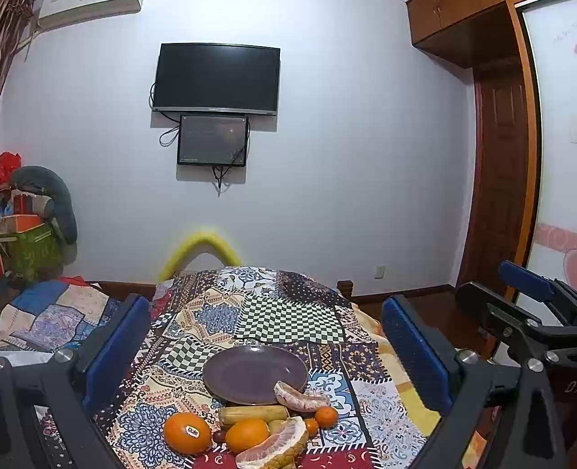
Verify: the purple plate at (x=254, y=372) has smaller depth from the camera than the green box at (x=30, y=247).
Yes
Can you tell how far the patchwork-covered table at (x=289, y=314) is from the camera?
75 cm
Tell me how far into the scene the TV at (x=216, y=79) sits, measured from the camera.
136 cm
